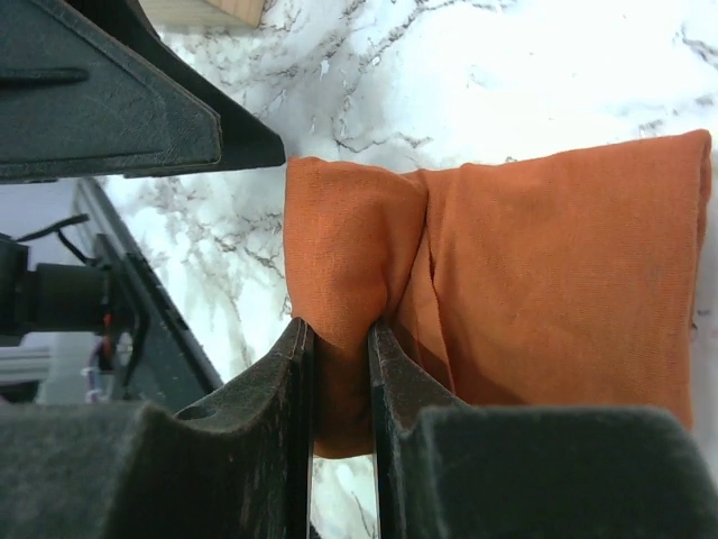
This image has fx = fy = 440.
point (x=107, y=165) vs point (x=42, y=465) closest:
Point (x=42, y=465)
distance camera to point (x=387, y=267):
13.5 cm
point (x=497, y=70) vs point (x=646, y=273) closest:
Point (x=646, y=273)
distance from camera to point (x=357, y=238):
12.5 cm
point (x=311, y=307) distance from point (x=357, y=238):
2.4 cm
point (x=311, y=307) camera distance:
12.8 cm
